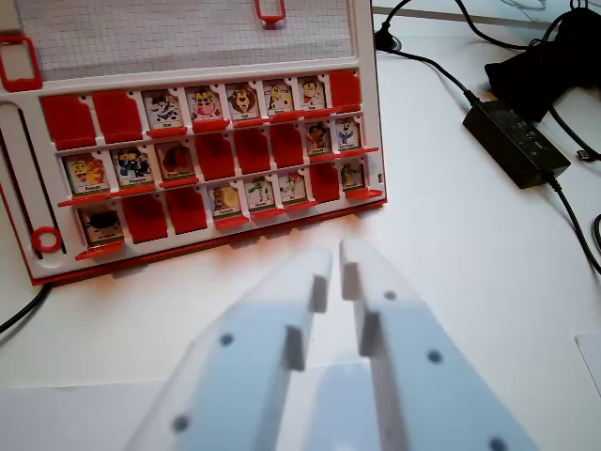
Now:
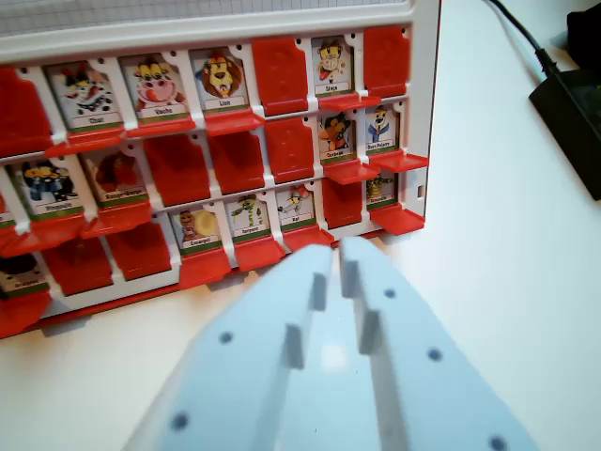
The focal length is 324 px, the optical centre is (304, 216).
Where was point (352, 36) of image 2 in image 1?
[322, 76]
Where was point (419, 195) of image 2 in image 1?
[380, 181]
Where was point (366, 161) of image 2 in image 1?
[339, 153]
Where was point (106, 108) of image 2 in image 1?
[174, 118]
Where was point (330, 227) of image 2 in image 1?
[317, 202]
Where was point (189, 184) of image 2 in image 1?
[221, 166]
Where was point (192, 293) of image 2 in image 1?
[221, 250]
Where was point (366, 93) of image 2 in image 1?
[334, 109]
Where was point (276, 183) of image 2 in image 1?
[278, 168]
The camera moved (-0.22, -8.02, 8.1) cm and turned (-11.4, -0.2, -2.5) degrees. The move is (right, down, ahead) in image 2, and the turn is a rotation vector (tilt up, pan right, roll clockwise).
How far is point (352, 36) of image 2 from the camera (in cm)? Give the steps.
Same point in image 1: (322, 76)
Lens distortion: small
Corrected for the turn = (322, 76) rotated by (11.4, 0.2, 2.5) degrees = (334, -8)
Disparity in y = -8 - 36 = -44 px
Pixels from centre = -8 - 216 = -224 px
Depth = (focal length × move down - pixels from centre × move ahead) / disparity = (324 × (-8.02) - (-224) × 8.1) / (-44) = (-2598.48 - (-1814.4)) / (-44) = -784.08 / (-44) = 17.8 cm
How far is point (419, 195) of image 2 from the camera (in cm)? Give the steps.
Same point in image 1: (380, 181)
Lens distortion: small
Corrected for the turn = (380, 181) rotated by (11.4, 0.2, 2.5) degrees = (387, 117)
Disparity in y = 117 - 195 = -78 px
Pixels from centre = 117 - 216 = -99 px
Depth = (focal length × move down - pixels from centre × move ahead) / disparity = (324 × (-8.02) - (-99) × 8.1) / (-78) = (-2598.48 - (-801.9)) / (-78) = -1796.58 / (-78) = 23.0 cm
